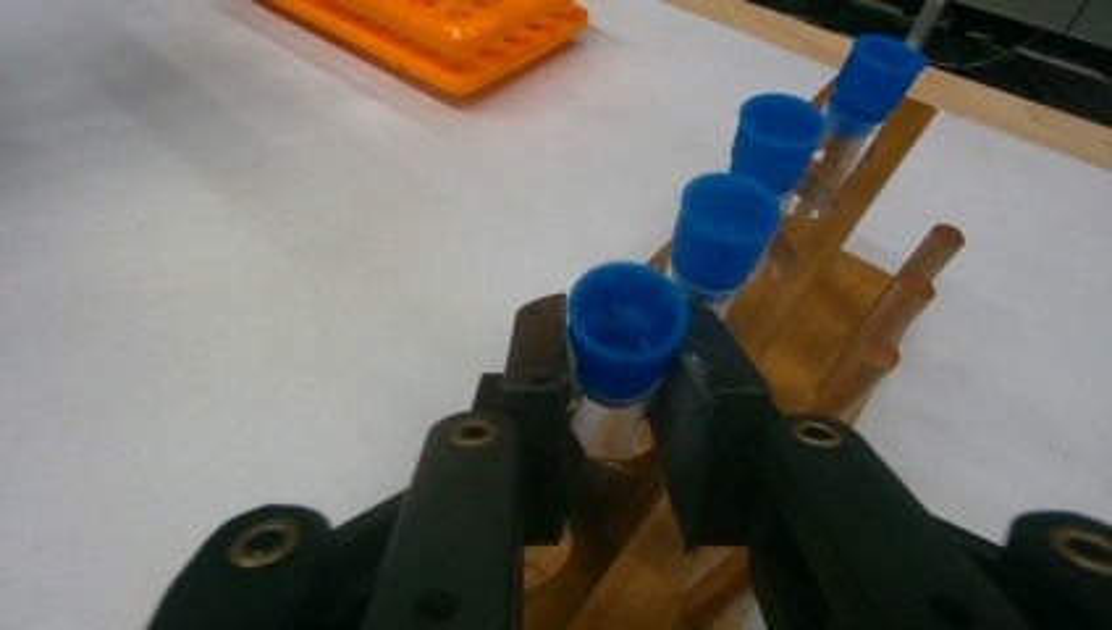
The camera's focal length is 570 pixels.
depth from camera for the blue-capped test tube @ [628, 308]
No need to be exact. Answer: 9 cm.
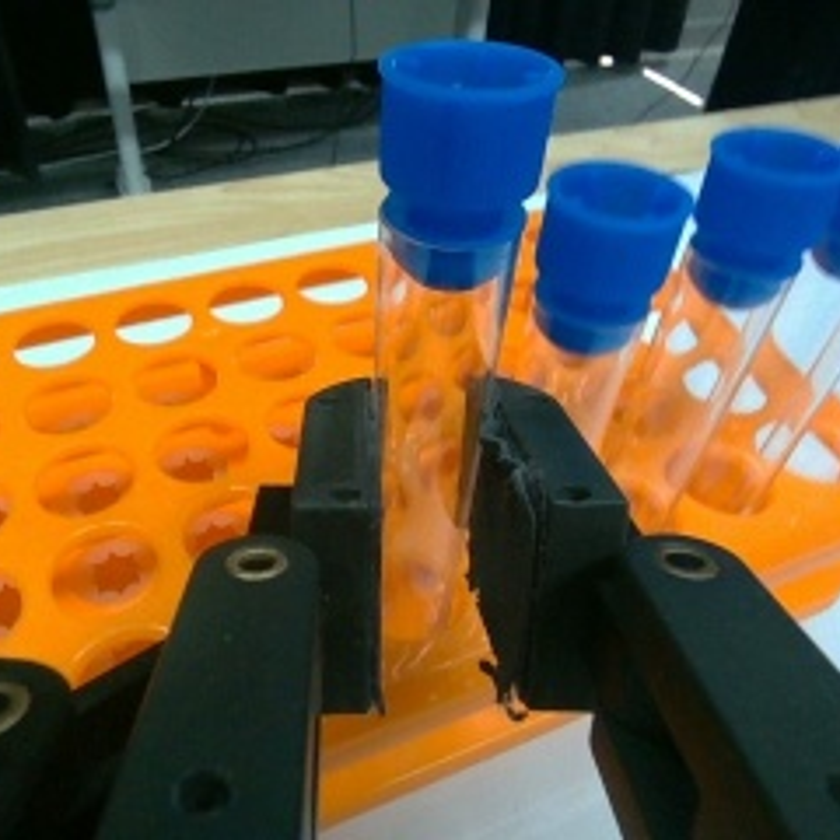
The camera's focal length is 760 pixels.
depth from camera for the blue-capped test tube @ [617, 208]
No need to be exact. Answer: 9 cm.
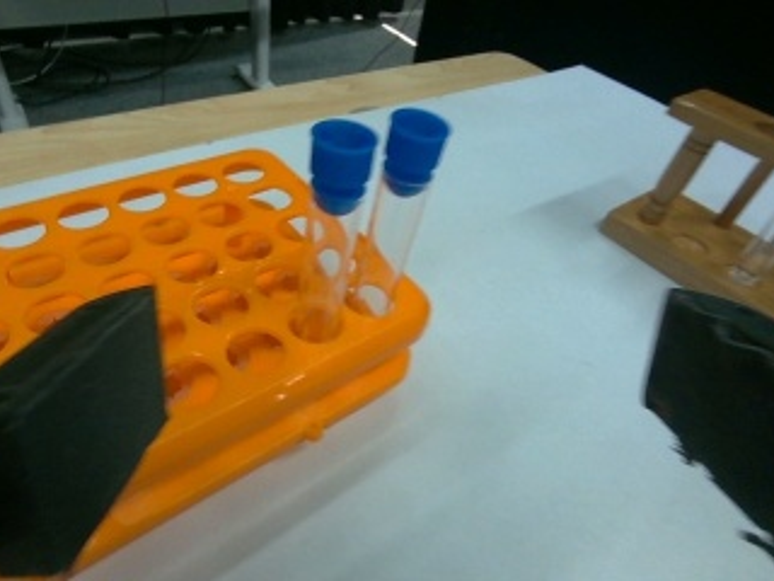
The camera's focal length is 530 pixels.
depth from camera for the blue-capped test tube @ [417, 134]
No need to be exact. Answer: 14 cm.
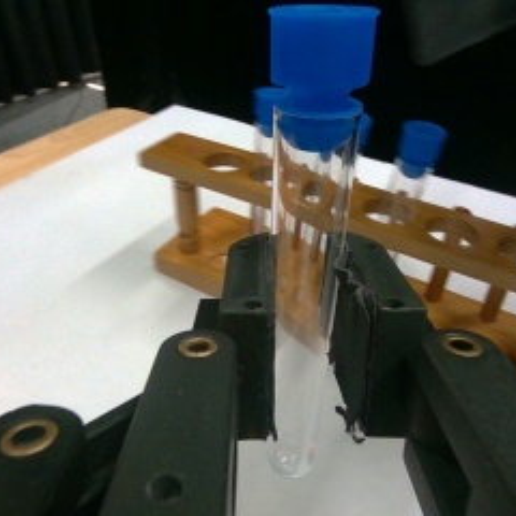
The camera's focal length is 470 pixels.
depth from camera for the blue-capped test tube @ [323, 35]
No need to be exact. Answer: 6 cm.
